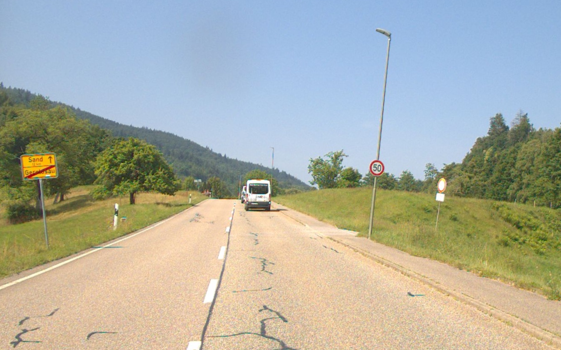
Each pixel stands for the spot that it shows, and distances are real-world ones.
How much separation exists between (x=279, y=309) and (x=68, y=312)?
110 inches

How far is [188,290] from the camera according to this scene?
1214 centimetres

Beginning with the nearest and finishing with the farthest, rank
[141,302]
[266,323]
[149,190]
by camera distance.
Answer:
[266,323] < [141,302] < [149,190]

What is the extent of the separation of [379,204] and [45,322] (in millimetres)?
47381

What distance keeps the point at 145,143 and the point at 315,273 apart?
5766 cm

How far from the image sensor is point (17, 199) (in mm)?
78551

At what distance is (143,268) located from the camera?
1579 centimetres

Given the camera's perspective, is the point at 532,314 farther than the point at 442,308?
No

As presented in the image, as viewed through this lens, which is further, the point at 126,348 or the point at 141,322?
the point at 141,322

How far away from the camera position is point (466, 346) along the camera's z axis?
751 cm

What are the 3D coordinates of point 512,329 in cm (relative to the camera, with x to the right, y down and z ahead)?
(275, 175, 851)

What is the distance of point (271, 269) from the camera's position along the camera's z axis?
15504 millimetres

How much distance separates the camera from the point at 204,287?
12.4 m

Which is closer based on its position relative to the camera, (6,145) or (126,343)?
(126,343)

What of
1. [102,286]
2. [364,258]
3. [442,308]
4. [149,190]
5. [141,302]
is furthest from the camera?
[149,190]

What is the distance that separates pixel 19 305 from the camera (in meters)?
10.8

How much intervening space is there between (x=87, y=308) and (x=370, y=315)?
154 inches

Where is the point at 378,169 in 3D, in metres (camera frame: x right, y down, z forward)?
(3.75, -0.21, 27.92)

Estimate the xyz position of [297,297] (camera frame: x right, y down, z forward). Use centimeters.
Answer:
(26, 178, 1118)

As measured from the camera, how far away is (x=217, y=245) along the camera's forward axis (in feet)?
73.9

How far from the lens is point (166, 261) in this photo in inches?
683

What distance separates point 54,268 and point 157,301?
5739 millimetres

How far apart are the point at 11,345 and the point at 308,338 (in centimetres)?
310
